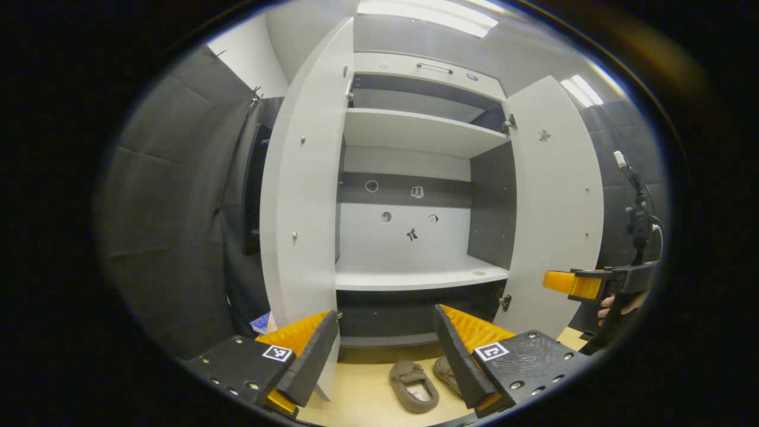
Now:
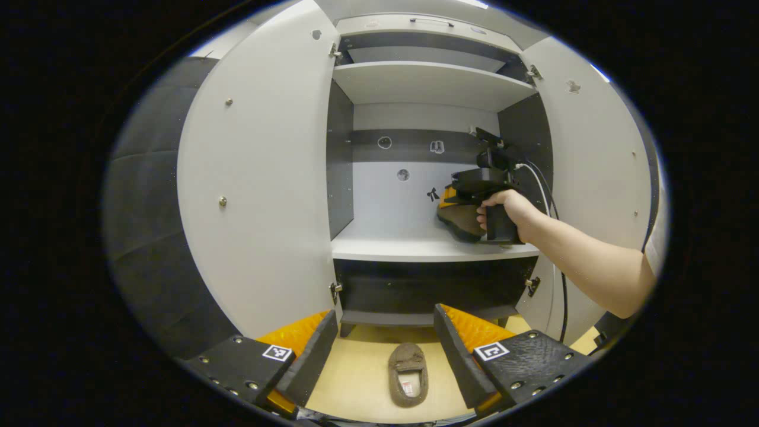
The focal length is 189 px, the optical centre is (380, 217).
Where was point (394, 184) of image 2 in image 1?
[378, 225]
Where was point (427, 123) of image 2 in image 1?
[410, 169]
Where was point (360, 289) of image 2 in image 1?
[354, 318]
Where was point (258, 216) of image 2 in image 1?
[309, 250]
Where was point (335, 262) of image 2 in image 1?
[337, 293]
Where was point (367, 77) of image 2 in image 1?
[369, 126]
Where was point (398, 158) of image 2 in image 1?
[382, 201]
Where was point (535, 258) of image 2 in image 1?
[504, 281]
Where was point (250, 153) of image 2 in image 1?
[308, 194]
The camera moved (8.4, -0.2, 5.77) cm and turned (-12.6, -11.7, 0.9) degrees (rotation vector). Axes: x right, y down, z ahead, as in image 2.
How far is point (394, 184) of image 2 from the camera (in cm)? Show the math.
Match in image 1: (378, 225)
Lens distortion: small
Corrected for the turn = (378, 225) rotated by (12.6, 11.7, -0.9) degrees = (417, 182)
Shift in x = 417 - 394 = 23 px
Pixels from centre = 417 - 380 = 37 px
Depth = (focal length * move right - pixels from centre * move ahead) / shift = (189 * 8.4 - 37 * 5.77) / 23 = (1587.6 - 213.49) / 23 = 1374.11 / 23 = 59.7 cm
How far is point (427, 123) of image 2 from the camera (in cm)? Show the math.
Match in image 1: (410, 169)
Lens distortion: too large to triangulate
Depth ≈ 53.3 cm
